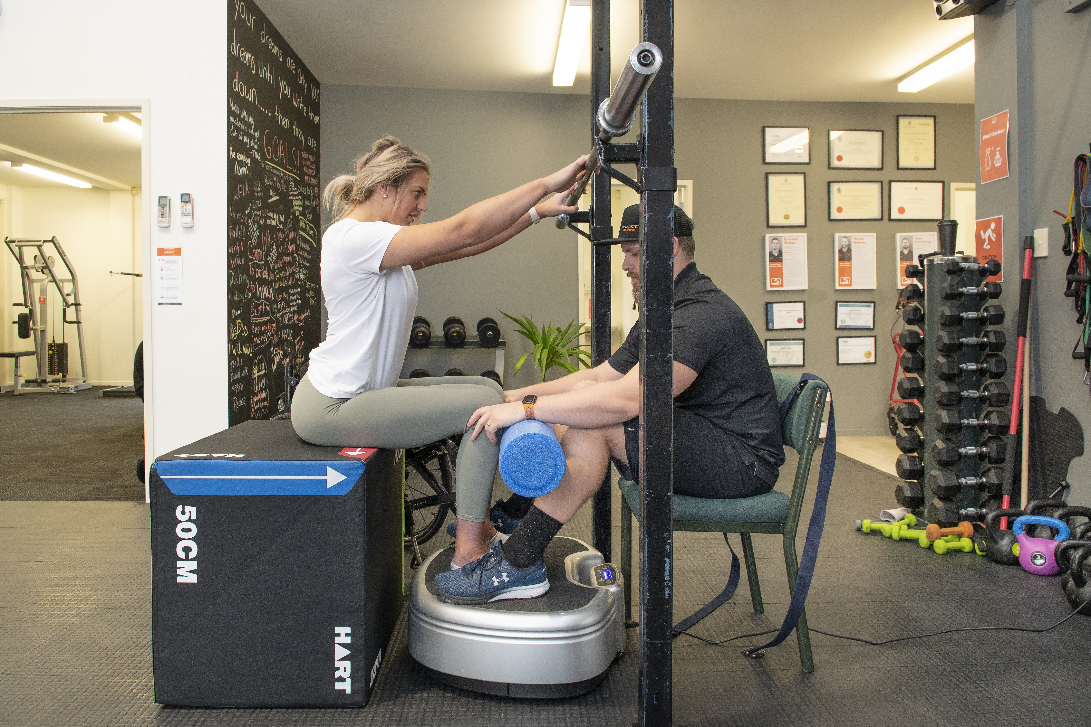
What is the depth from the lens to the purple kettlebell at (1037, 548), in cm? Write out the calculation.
Edge pixels: (1041, 515), (1041, 575)
Physical size across the view ≈ 19.4 cm
Size in the image = 575 − 515 = 60 px
Focal length ≈ 670 px
Depth = focal length × physical size ÷ size in the image = 670 × 19.4 ÷ 60 = 216.6 cm
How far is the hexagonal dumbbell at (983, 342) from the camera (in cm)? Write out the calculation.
Edge pixels: (935, 342), (1006, 340)
Physical size across the view ≈ 27.0 cm
Size in the image = √((1006 − 935)² + (342 − 340)²) = 71 px
Depth = focal length × physical size ÷ size in the image = 670 × 27.0 ÷ 71 = 254.8 cm
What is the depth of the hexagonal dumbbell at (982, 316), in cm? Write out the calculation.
Edge pixels: (938, 316), (1004, 314)
Physical size across the view ≈ 25.4 cm
Size in the image = √((1004 − 938)² + (316 − 314)²) = 66 px
Depth = focal length × physical size ÷ size in the image = 670 × 25.4 ÷ 66 = 257.8 cm
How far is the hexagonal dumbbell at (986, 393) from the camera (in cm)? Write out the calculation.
Edge pixels: (934, 393), (1010, 394)
Physical size across the view ≈ 29.3 cm
Size in the image = √((1010 − 934)² + (394 − 393)²) = 76 px
Depth = focal length × physical size ÷ size in the image = 670 × 29.3 ÷ 76 = 258.3 cm
